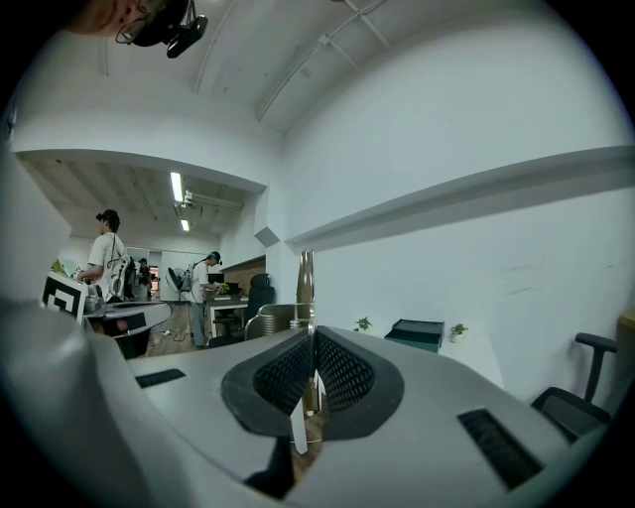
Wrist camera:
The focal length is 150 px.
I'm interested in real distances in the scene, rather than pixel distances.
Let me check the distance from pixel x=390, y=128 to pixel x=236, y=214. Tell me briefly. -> My estimate is 433.2cm.
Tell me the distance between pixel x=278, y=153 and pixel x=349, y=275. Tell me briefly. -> Just about 189.2cm.
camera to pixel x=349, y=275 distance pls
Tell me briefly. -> About 110.0cm.
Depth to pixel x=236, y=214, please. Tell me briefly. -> 401.4cm, roughly.
